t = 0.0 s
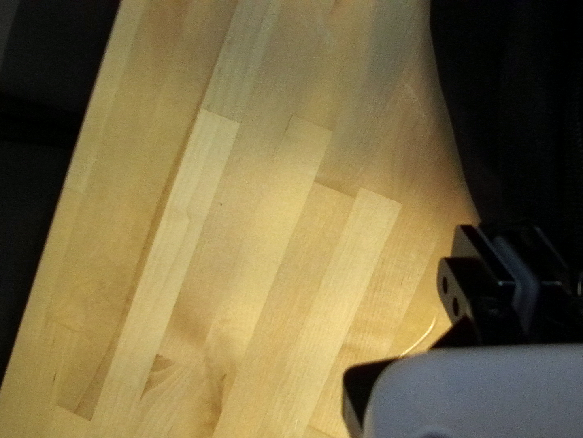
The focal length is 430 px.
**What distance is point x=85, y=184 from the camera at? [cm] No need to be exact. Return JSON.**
{"result_cm": 29}

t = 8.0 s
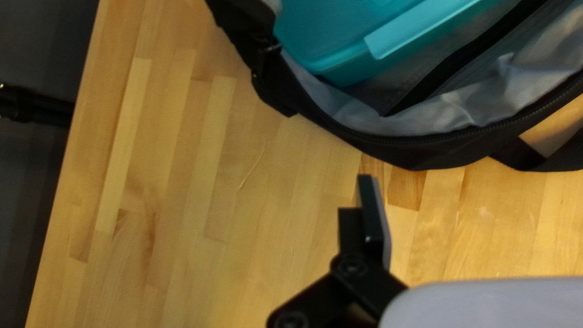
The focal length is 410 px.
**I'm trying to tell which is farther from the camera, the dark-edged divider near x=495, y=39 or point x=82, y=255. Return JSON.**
{"result": "point x=82, y=255"}

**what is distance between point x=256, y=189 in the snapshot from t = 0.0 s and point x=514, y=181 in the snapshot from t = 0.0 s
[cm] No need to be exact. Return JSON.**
{"result_cm": 15}

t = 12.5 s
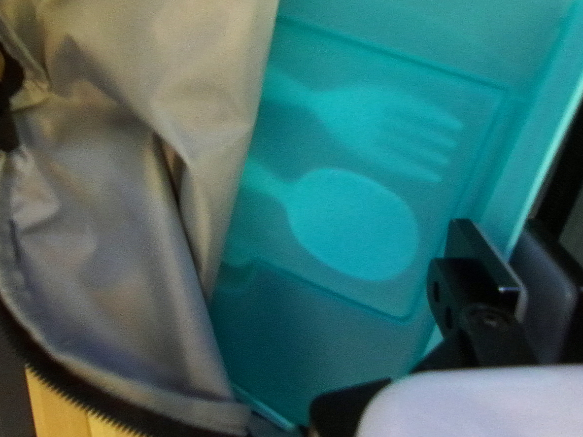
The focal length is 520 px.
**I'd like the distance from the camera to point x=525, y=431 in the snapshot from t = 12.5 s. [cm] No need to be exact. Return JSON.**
{"result_cm": 7}

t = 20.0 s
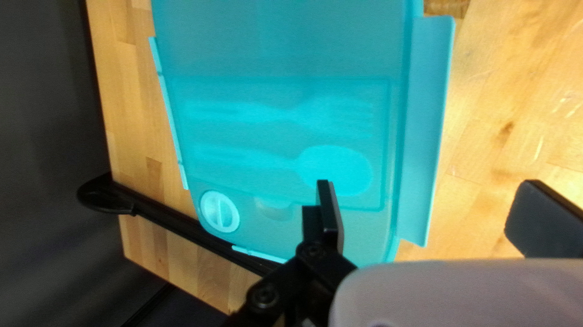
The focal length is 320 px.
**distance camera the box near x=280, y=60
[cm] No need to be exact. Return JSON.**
{"result_cm": 19}

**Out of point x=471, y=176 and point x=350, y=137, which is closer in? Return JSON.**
{"result": "point x=350, y=137"}

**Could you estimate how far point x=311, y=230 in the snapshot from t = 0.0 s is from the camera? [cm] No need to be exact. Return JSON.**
{"result_cm": 27}

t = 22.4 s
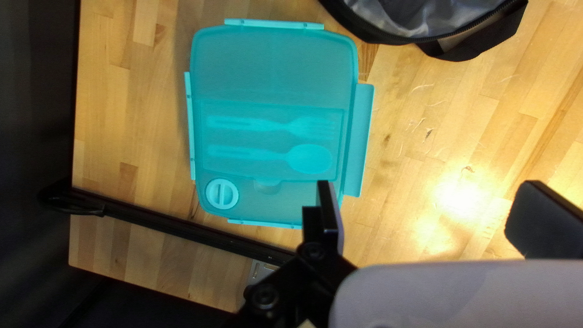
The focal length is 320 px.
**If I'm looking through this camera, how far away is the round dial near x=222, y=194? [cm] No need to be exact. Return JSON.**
{"result_cm": 40}

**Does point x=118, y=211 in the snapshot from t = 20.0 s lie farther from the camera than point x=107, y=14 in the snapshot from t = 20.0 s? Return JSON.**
{"result": true}

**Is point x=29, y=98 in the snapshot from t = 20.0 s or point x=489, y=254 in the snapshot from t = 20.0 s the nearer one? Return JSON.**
{"result": "point x=489, y=254 in the snapshot from t = 20.0 s"}

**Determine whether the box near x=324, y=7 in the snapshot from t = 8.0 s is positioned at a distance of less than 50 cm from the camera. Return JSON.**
{"result": true}

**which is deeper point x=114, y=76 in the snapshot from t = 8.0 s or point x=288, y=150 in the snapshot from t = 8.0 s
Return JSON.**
{"result": "point x=114, y=76 in the snapshot from t = 8.0 s"}

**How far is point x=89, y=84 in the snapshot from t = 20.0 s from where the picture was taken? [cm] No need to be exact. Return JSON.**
{"result_cm": 52}

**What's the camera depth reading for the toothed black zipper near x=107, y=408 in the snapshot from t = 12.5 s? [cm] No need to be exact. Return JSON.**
{"result_cm": 16}

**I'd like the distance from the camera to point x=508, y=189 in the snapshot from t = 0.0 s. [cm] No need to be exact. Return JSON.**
{"result_cm": 20}

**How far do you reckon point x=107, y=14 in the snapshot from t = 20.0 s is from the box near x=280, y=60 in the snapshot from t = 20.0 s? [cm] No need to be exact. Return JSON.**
{"result_cm": 28}

